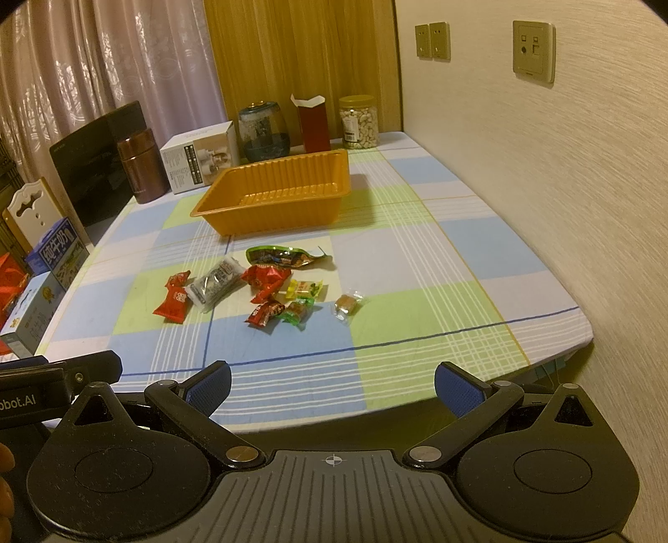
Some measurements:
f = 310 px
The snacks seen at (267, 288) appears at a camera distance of 37.6 centimetres.
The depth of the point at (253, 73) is 68.1 centimetres.
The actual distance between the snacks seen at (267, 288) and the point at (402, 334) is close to 16.9 centimetres.
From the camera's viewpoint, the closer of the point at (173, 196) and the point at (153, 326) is the point at (153, 326).
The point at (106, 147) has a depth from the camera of 76.8 centimetres.
